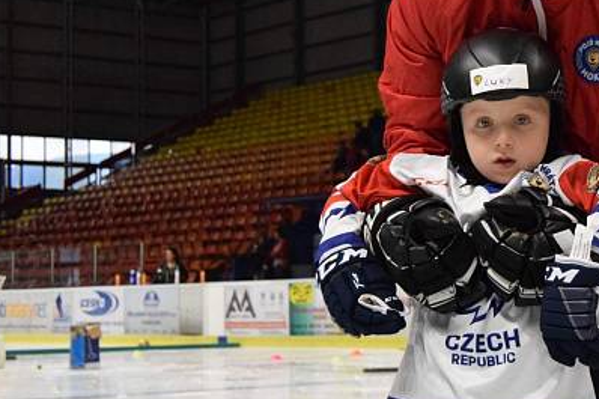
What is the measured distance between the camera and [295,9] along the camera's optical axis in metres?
39.0

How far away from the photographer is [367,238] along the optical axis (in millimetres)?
2569

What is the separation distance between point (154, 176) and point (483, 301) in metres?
34.1

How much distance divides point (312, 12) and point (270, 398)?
29288mm

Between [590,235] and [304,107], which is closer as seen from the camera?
[590,235]

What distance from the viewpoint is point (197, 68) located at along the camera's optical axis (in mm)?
42198

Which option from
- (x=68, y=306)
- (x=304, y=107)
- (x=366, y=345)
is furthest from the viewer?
(x=304, y=107)

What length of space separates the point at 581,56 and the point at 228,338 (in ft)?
61.2

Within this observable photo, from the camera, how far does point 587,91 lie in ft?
8.94

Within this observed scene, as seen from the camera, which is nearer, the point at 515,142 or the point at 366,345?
the point at 515,142

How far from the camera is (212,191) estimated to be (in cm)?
3276

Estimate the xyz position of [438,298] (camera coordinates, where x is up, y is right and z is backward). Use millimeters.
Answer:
(-191, 267, -2508)

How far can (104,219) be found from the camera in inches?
1345

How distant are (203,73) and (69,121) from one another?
4.89 metres

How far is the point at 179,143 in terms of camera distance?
128 feet

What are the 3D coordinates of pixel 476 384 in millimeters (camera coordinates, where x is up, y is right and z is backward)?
(-357, 340, -2514)

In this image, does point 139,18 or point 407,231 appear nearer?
point 407,231

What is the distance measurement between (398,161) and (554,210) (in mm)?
355

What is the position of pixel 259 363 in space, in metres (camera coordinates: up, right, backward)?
(-1.92, -0.46, -15.52)

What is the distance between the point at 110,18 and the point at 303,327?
22.6 metres

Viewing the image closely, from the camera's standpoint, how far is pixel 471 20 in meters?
2.81

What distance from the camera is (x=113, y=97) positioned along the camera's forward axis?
1595 inches

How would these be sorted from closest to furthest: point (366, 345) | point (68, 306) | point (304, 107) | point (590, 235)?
point (590, 235), point (366, 345), point (68, 306), point (304, 107)
